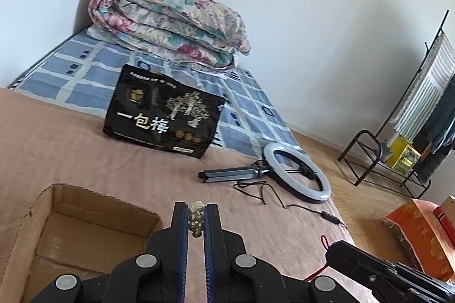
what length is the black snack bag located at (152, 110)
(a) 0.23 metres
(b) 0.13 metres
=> a
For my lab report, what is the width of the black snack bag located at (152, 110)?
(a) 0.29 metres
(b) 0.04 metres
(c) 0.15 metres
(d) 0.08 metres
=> c
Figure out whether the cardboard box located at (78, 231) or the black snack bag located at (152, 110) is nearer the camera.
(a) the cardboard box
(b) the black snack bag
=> a
